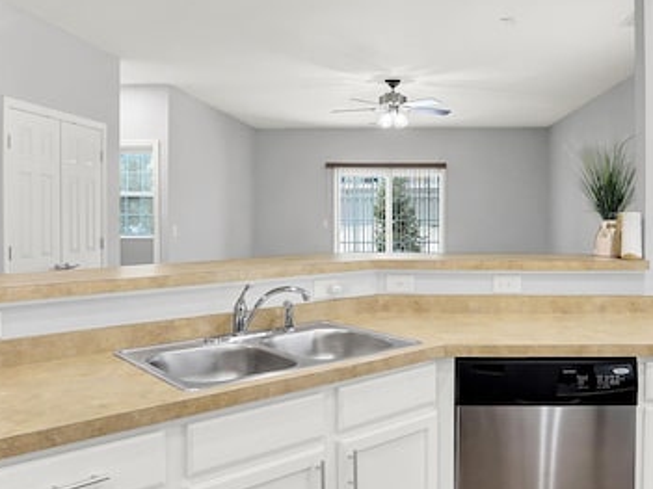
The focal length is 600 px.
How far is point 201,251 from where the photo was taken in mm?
7093

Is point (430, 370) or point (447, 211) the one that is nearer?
point (430, 370)

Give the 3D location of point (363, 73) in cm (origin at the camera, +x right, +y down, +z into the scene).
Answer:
(36, -157, 543)

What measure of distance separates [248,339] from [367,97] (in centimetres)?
479

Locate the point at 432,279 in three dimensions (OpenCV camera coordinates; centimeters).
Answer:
(46, 15, 252)

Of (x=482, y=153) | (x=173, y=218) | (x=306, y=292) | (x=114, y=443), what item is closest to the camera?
(x=114, y=443)

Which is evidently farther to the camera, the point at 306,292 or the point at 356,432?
the point at 306,292

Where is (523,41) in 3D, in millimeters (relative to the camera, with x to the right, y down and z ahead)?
(1496, -1535, 4309)

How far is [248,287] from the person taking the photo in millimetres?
2118

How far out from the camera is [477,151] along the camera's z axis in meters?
8.47

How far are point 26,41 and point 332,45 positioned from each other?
2066 mm

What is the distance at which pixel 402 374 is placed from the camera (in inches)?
72.8

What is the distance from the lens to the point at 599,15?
12.1 feet

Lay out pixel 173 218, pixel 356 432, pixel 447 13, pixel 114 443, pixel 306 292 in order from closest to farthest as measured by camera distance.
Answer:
pixel 114 443
pixel 356 432
pixel 306 292
pixel 447 13
pixel 173 218

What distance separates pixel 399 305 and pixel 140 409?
4.50 ft

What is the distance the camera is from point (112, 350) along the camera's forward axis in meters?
1.93

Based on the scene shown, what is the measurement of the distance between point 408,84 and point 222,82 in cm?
183

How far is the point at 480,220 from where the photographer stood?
855 centimetres

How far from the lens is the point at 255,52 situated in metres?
4.91

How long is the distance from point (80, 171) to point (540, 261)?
12.1 ft

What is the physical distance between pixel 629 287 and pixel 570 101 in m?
4.66

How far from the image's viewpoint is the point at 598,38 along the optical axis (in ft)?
13.6

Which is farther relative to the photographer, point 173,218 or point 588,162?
point 173,218
